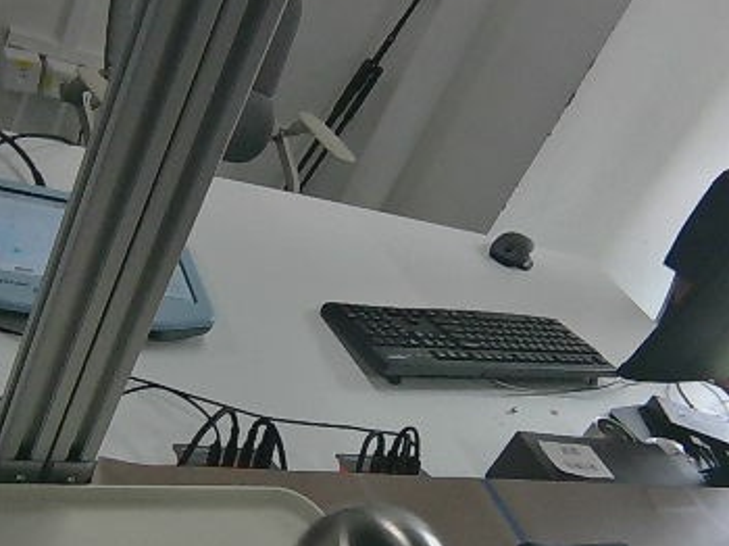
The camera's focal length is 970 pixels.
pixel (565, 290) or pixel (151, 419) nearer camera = Pixel (151, 419)
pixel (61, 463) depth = 54.8 centimetres
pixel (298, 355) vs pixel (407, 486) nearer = Pixel (407, 486)
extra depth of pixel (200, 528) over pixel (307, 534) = 45.6 centimetres
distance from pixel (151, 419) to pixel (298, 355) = 20.0 centimetres
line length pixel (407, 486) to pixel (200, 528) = 17.6 centimetres
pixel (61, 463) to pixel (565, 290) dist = 82.7 centimetres
